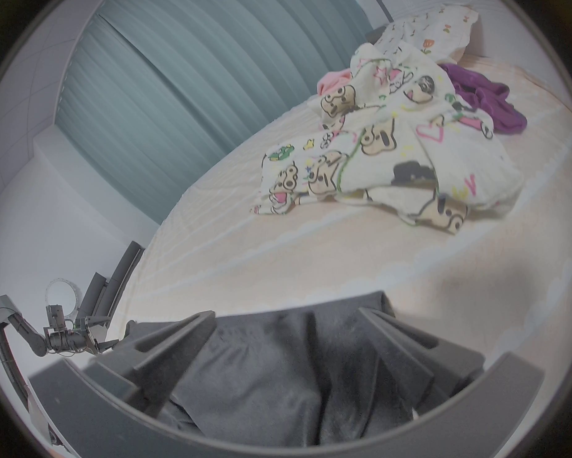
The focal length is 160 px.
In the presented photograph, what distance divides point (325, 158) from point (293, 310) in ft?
0.486

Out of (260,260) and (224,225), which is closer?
(260,260)

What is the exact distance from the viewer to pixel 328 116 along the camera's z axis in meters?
0.200

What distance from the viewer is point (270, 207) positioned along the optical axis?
218mm

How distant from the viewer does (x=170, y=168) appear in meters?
1.458

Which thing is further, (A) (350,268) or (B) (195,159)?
(B) (195,159)

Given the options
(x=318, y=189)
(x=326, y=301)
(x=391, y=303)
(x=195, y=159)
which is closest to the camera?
(x=391, y=303)

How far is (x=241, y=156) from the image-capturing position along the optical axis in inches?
26.67

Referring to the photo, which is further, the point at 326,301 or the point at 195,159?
the point at 195,159

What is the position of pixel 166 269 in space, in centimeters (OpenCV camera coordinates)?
(-32.8, 11.0, 37.1)

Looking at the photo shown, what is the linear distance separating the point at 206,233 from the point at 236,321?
24.7 cm

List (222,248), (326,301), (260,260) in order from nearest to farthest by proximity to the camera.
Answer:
(326,301), (260,260), (222,248)

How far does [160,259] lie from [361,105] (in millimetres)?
689

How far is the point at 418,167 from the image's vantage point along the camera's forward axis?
0.085 meters

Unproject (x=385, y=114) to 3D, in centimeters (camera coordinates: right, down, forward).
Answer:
(9.1, -10.5, 11.4)

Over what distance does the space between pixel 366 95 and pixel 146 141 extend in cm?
201.5

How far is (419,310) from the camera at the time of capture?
0.076m

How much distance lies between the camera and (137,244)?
1.735 meters

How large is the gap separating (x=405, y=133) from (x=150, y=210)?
2.711 m

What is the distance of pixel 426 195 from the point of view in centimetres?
8.9

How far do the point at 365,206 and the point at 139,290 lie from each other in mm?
738

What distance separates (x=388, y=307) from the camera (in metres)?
0.088

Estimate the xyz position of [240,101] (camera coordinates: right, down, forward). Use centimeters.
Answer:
(-35.9, -104.3, 107.1)
